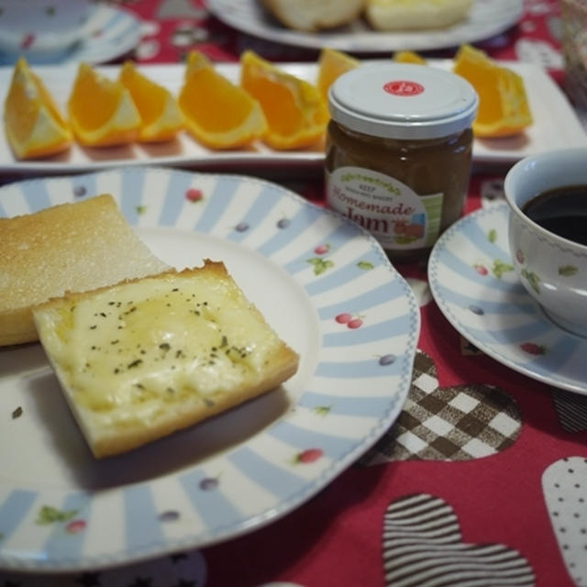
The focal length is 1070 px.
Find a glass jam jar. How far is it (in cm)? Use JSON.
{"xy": [400, 153], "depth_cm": 45.8}
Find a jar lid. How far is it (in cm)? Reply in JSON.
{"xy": [402, 100], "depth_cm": 46.2}
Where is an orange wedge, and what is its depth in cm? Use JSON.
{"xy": [284, 104], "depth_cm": 55.0}
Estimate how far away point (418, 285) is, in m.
0.477
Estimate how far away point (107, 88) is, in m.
0.547
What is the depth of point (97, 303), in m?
0.420
